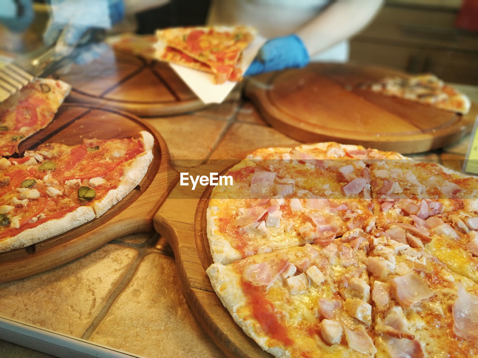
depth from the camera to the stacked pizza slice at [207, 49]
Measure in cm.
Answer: 81.1 centimetres.
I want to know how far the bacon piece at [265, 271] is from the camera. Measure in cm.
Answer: 51.0 centimetres.
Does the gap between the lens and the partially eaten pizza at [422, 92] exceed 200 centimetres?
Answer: No.
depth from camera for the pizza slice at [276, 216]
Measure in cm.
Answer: 55.2 centimetres.
